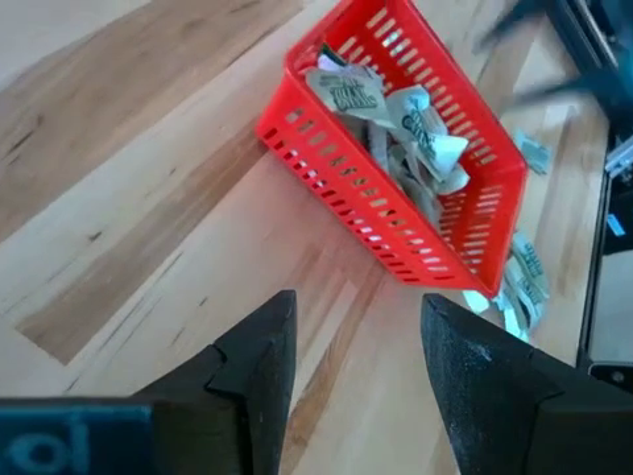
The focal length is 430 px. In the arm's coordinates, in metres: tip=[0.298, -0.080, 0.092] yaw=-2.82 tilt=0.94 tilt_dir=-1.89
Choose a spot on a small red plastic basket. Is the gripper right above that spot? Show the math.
Small red plastic basket: at (377, 31)
Spot straight below the gripper: (207, 350)
Error right in the image ≈ 0.066 m
Error up in the image ≈ 0.182 m
Image right, in the arm's axes = (cos(yaw), sin(yaw)) = (cos(-2.82), sin(-2.82)) = (-0.949, -0.316)
Image up, in the arm's axes = (-sin(yaw), cos(yaw)) = (0.316, -0.949)
Move = error right × image right + error up × image up = 0.066 × (-0.949, -0.316) + 0.182 × (0.316, -0.949) = (-0.005, -0.194) m
Goal = tip + move = (0.298, -0.080) + (-0.005, -0.194) = (0.293, -0.274) m
Length of the move = √((-0.005)² + (-0.194)²) = 0.194 m
Lined up (within 0.02 m)? 0.194 ≥ 0.02, so no
